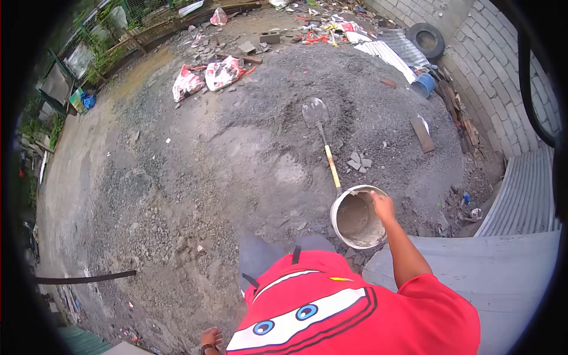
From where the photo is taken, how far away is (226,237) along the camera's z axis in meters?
1.363

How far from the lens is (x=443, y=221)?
1.261 metres

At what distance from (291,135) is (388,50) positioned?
1.916 meters

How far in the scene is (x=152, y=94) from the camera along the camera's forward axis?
5.251 feet

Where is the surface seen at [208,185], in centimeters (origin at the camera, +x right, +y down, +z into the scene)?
(-70.9, 6.8, 148.5)

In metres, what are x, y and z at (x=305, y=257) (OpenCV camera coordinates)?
(0.054, 0.270, 0.578)

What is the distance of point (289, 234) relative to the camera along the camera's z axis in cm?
137.6

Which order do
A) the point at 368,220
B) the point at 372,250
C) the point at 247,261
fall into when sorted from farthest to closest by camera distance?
the point at 372,250, the point at 368,220, the point at 247,261

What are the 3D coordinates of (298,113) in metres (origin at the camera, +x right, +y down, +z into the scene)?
(0.076, -0.583, 1.577)

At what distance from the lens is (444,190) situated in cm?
137.8

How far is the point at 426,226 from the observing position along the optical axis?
4.022 feet

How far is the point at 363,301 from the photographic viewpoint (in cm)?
21.1

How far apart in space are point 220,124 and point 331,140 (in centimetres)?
105.7

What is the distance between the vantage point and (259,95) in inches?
67.60

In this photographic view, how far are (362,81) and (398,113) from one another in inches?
19.95

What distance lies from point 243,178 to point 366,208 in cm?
101.7

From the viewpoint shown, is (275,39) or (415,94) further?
(275,39)

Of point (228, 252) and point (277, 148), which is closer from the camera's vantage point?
point (228, 252)

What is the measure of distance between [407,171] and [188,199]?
201.8 cm

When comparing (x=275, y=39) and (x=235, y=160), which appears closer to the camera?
(x=235, y=160)

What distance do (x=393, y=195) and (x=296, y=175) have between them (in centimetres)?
88.4

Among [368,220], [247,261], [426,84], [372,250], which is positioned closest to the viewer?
[247,261]

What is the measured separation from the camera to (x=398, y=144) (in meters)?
1.538
